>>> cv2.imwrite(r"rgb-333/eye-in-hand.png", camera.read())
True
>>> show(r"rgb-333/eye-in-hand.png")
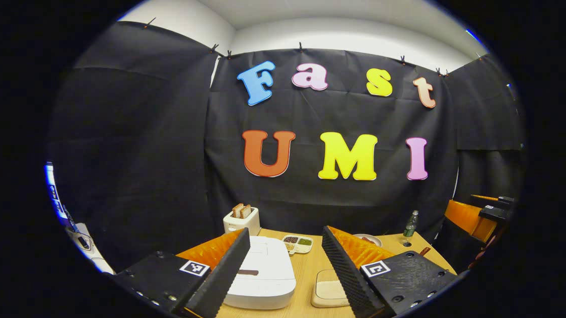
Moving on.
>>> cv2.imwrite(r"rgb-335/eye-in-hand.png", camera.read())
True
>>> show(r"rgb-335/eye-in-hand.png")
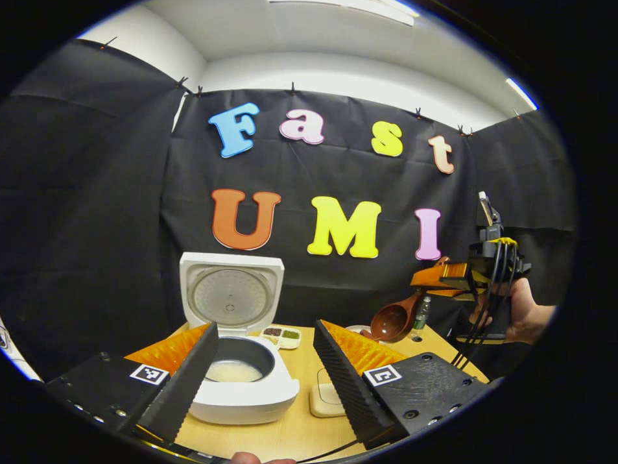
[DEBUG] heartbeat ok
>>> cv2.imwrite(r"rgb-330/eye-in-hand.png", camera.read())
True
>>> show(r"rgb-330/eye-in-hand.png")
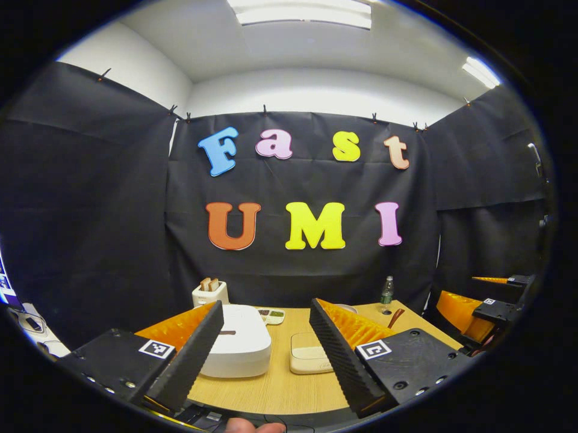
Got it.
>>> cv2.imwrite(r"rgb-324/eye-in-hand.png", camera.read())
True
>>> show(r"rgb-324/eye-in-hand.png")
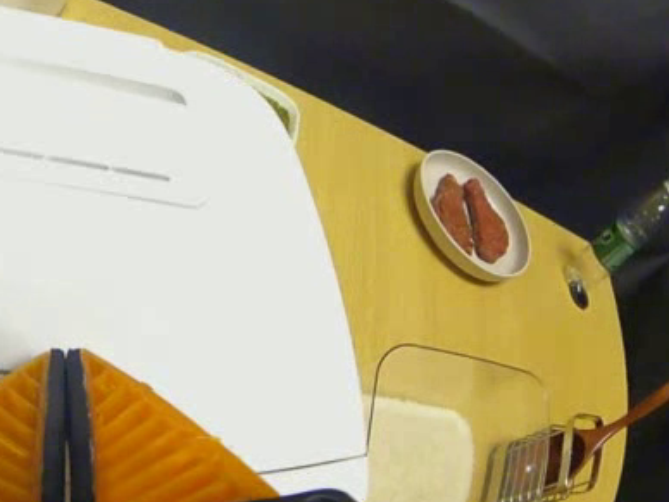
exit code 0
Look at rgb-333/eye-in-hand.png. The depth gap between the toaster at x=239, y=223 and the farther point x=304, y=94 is 28.1 centimeters.
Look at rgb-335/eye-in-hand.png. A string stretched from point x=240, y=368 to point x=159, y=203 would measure 83.5 centimeters.
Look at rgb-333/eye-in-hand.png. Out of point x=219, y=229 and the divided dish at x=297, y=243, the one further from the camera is point x=219, y=229.
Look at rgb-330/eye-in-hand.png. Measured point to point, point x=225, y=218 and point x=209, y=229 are 11.8 centimeters apart.
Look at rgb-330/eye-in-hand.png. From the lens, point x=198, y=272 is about 96.5 centimeters away.
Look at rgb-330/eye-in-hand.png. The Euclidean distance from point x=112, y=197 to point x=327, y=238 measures 112.7 centimeters.
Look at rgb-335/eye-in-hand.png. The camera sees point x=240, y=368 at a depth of 38.8 centimeters.
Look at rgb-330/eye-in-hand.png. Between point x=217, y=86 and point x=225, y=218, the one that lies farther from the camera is point x=217, y=86.
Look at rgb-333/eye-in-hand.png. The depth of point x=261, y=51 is 88.8 centimeters.
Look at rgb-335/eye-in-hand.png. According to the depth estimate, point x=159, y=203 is 75.1 centimeters from the camera.
